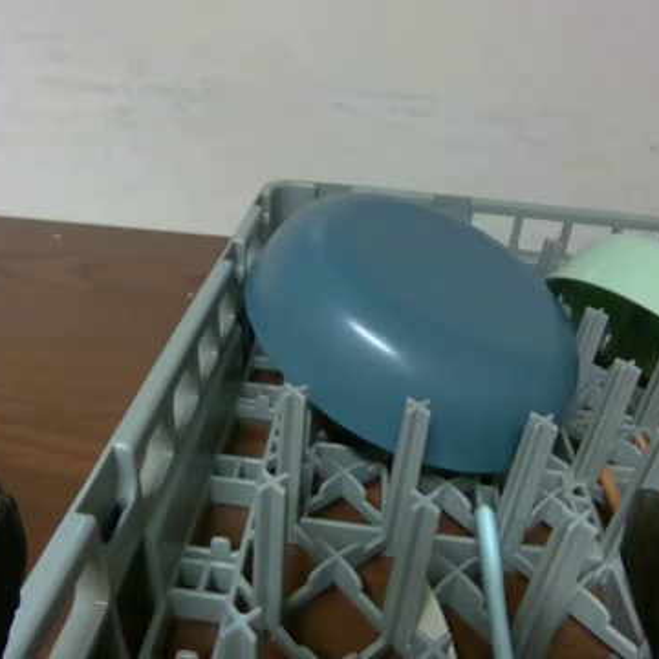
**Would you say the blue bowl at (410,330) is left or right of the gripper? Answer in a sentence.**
Pretty sure it's right.

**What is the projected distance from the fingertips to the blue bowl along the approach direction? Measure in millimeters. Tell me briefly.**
181 mm in the pointing direction.

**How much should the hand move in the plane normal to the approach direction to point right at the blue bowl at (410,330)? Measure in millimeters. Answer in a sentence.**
It's 40 mm right and 46 mm down.

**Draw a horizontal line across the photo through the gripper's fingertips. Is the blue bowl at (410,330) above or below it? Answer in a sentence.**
In the photo, the blue bowl at (410,330) is above the gripper's fingertips.

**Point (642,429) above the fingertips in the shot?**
Yes.

